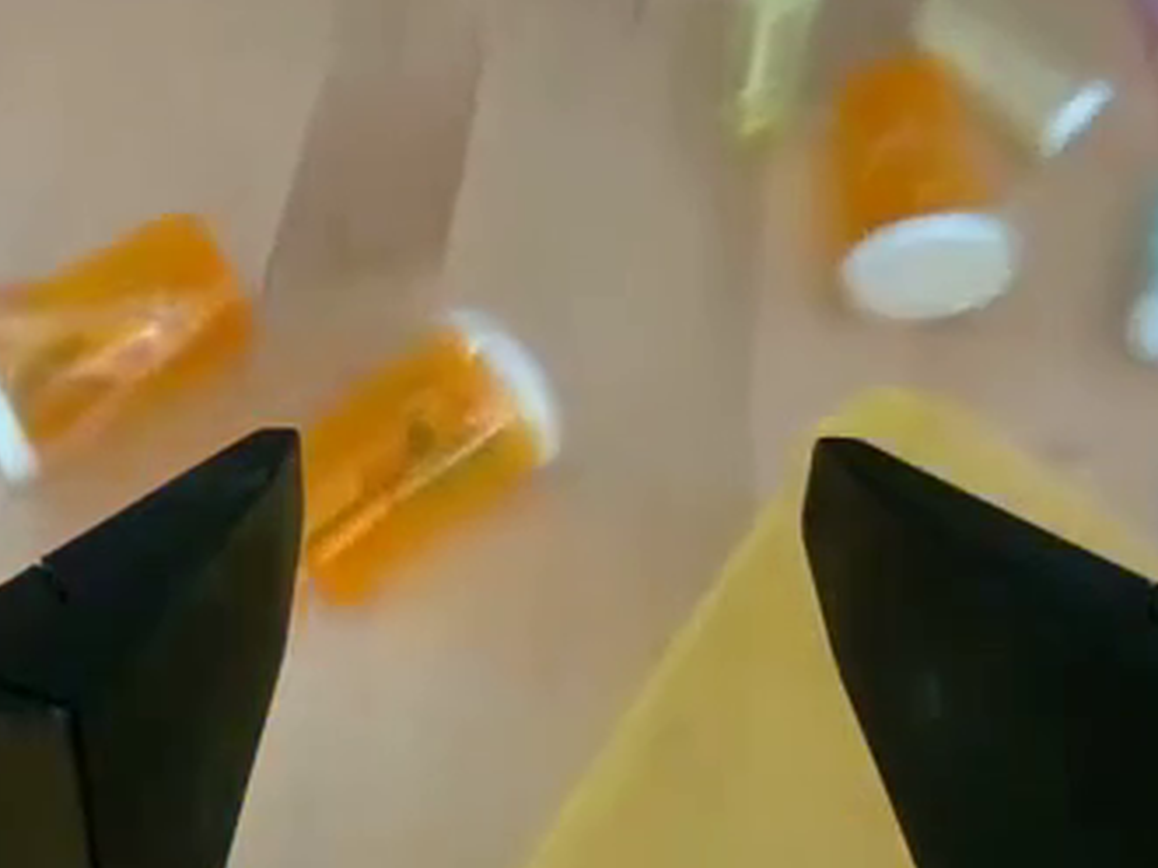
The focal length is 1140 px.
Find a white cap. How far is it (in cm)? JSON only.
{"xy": [925, 271], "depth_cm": 31.3}
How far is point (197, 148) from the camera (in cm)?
33.5
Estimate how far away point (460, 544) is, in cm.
29.0
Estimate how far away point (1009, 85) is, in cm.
37.4
